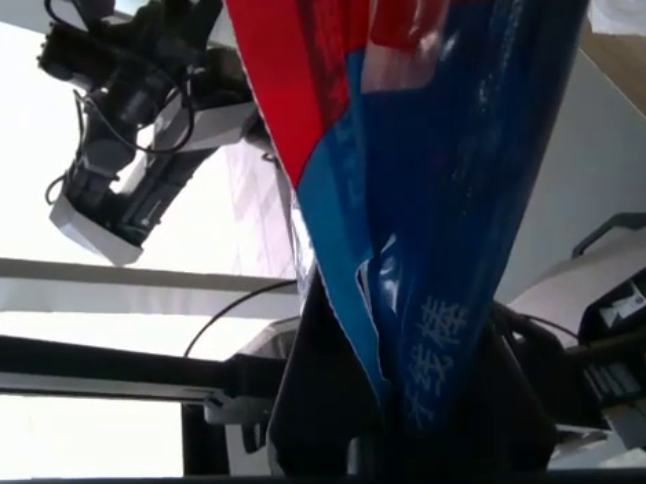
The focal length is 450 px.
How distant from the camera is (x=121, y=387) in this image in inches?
13.62

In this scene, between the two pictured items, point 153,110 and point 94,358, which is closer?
point 94,358

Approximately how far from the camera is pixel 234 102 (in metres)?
0.555

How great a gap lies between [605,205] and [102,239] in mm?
1122

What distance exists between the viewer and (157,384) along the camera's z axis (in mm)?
356

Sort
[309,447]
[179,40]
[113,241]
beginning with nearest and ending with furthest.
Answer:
[309,447], [179,40], [113,241]

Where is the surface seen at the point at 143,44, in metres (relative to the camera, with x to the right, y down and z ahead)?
(-0.202, -0.225, 0.517)

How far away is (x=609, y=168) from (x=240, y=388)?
3.638 feet

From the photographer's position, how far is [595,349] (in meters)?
0.833

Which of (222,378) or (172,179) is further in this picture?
(172,179)

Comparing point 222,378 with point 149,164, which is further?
point 149,164

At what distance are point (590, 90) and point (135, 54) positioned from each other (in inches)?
45.80

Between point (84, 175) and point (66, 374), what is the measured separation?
0.358 meters

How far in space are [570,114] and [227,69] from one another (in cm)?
105.8

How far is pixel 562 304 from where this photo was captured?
103.1cm

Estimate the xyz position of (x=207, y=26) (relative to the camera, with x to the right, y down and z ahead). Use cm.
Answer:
(-13.2, -24.8, 52.0)

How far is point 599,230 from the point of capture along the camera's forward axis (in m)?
1.072

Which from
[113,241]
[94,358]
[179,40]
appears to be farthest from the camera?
[113,241]

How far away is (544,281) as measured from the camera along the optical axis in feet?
3.543

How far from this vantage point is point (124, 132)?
1.822ft

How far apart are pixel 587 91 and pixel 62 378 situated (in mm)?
1346

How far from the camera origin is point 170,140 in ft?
1.860

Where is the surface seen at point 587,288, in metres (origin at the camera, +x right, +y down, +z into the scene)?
(0.598, 0.104, 0.991)
